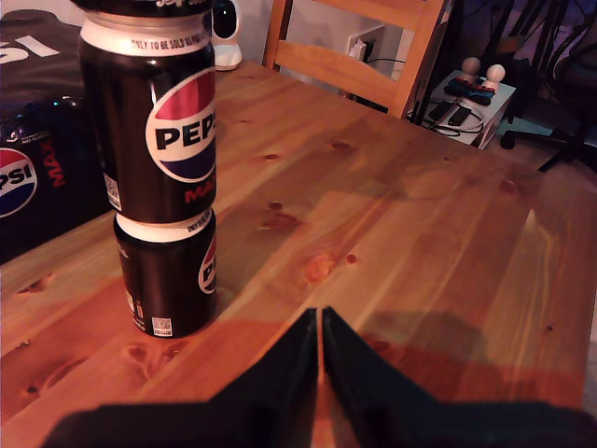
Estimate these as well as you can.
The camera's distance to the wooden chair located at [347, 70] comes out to 32.0 inches.
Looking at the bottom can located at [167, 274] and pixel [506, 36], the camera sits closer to the bottom can located at [167, 274].
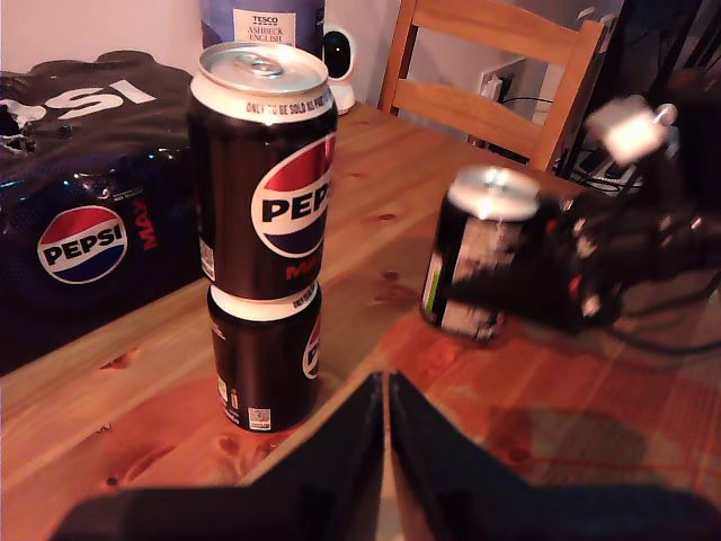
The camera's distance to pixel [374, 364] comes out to 15.4 inches.
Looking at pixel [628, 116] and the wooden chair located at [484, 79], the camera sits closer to pixel [628, 116].
